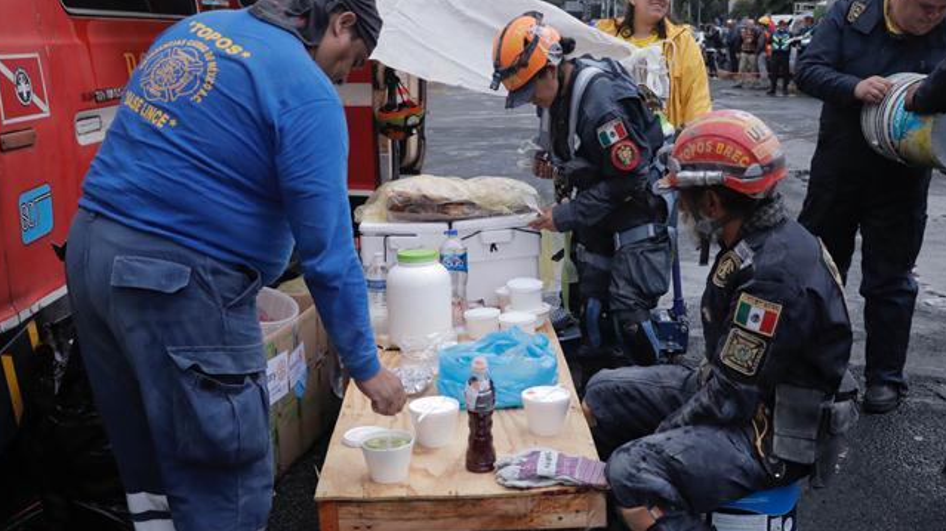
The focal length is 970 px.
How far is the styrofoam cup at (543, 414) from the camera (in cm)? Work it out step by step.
Endpoints: (545, 385), (545, 437)
True size ≈ 16.3 cm
Apparent size = 437 − 385 = 52 px
Depth = focal length × true size ÷ apparent size = 970 × 16.3 ÷ 52 = 304.1 cm
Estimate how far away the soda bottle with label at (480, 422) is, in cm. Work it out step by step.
Endpoints: (480, 357), (480, 473)
True size ≈ 34.2 cm
Apparent size = 473 − 357 = 116 px
Depth = focal length × true size ÷ apparent size = 970 × 34.2 ÷ 116 = 286.0 cm
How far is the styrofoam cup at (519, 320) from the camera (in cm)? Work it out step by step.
Endpoints: (498, 318), (539, 323)
True size ≈ 16.9 cm
Apparent size = √((539 − 498)² + (323 − 318)²) = 41 px
Depth = focal length × true size ÷ apparent size = 970 × 16.9 ÷ 41 = 399.8 cm
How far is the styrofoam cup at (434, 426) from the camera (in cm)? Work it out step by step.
Endpoints: (434, 395), (434, 450)
True size ≈ 17.0 cm
Apparent size = 450 − 395 = 55 px
Depth = focal length × true size ÷ apparent size = 970 × 17.0 ÷ 55 = 299.8 cm
